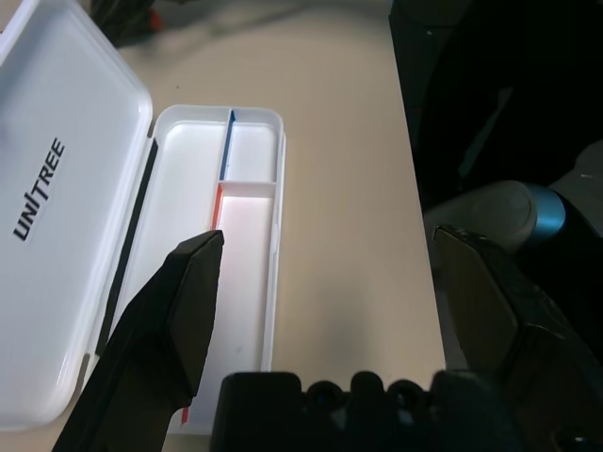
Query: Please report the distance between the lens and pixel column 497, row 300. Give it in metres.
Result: Roughly 0.083 metres.
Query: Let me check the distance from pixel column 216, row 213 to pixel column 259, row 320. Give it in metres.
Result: Roughly 0.071 metres.
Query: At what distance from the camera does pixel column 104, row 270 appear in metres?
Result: Roughly 0.194 metres.
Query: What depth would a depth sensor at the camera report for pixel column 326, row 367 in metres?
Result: Roughly 0.193 metres.
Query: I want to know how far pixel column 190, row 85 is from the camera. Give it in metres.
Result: Roughly 0.288 metres.
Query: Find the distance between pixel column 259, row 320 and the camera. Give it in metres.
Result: Roughly 0.200 metres.
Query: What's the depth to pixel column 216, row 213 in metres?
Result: Roughly 0.227 metres.
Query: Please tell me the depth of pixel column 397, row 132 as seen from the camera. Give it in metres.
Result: Roughly 0.283 metres.
